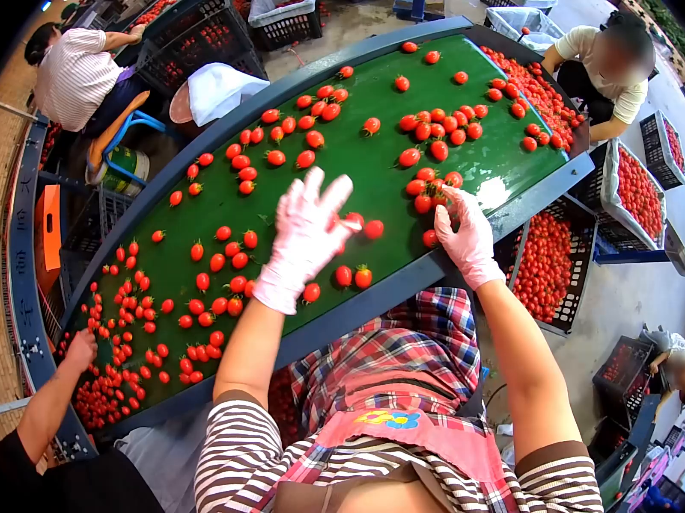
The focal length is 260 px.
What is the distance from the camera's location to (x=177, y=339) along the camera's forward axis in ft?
1.540

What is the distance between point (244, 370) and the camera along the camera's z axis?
0.302m

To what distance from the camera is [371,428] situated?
0.702 ft

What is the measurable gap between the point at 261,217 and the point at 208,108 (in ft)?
2.024

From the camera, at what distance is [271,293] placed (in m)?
0.331

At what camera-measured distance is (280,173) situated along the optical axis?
461 millimetres

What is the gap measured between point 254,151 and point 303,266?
281mm

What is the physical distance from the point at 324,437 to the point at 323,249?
0.238 m

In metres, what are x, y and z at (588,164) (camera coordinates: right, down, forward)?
(0.508, -0.202, 0.339)

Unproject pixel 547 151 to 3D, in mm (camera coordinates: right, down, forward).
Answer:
(417, -223, 385)

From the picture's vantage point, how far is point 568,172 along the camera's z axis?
0.356m

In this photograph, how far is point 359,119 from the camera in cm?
44.7

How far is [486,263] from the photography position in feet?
1.094

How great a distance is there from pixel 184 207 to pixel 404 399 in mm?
546

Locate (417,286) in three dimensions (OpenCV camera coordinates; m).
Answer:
(0.113, 0.045, 0.384)

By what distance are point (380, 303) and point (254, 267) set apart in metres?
0.229

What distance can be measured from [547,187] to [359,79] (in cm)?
42.4

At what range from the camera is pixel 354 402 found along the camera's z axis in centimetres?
34.9
